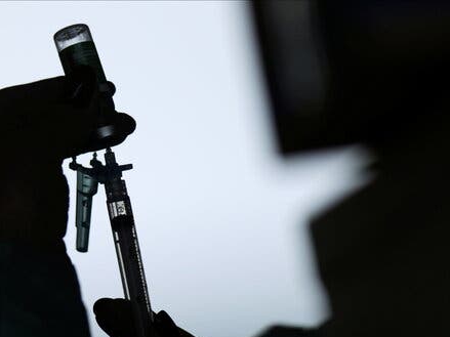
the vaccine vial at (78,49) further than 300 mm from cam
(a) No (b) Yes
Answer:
b
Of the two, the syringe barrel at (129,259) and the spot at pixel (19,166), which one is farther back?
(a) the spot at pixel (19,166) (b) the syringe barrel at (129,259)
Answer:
b
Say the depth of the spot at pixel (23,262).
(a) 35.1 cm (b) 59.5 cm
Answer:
a
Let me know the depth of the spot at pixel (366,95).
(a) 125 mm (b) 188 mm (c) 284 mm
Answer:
c
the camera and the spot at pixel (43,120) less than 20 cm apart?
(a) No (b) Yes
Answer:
a
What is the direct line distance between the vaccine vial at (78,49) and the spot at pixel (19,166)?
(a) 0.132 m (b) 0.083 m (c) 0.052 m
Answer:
a
